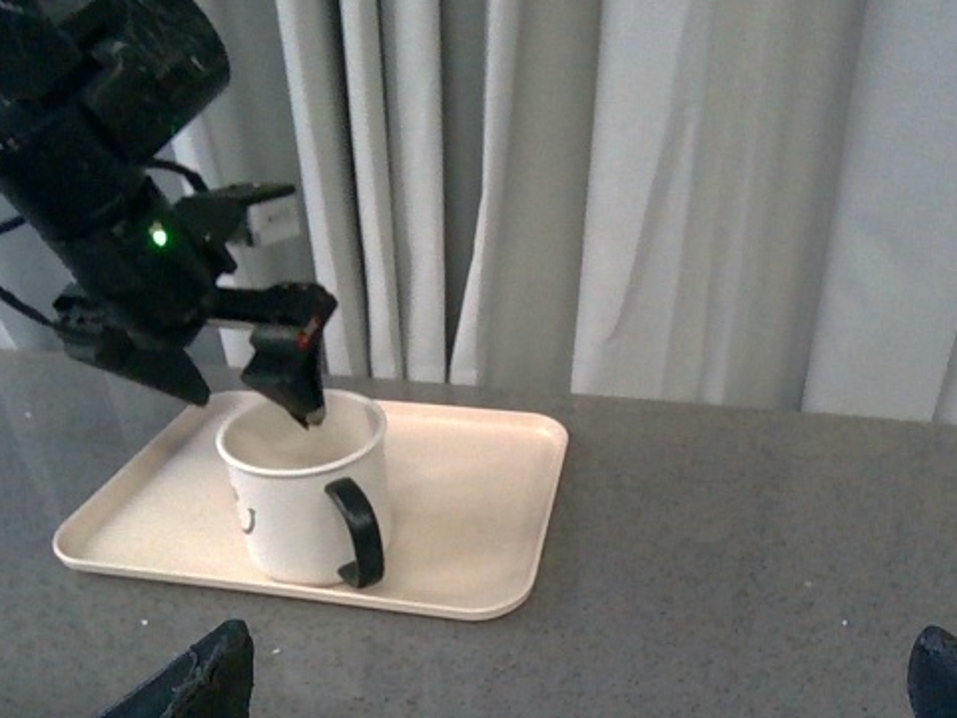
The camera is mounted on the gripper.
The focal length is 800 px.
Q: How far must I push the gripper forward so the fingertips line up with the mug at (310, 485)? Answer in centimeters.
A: approximately 28.5 cm
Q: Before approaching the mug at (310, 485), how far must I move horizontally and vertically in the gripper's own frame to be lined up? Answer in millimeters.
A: left 119 mm / down 149 mm
